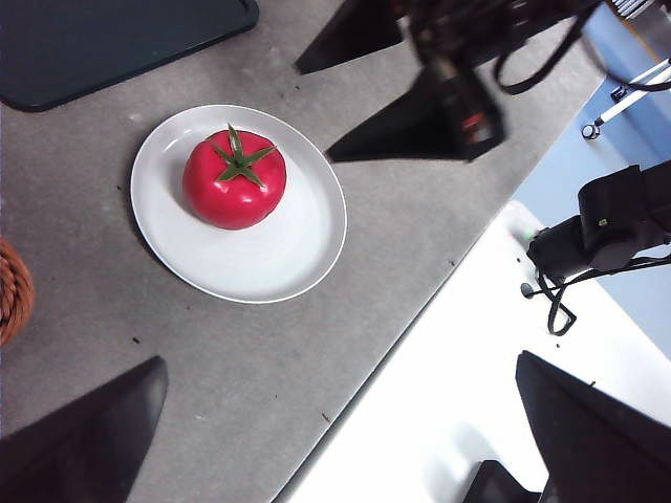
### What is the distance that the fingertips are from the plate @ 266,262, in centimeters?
~29.8 centimeters

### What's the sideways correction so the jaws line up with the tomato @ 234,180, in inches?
3.3 inches left

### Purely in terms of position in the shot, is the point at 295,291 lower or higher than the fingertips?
higher

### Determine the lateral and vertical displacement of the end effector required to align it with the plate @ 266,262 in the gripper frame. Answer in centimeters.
6.8 centimeters left and 8.2 centimeters down

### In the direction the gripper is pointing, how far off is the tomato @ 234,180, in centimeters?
~25.7 centimeters

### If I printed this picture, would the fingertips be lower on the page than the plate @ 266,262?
yes

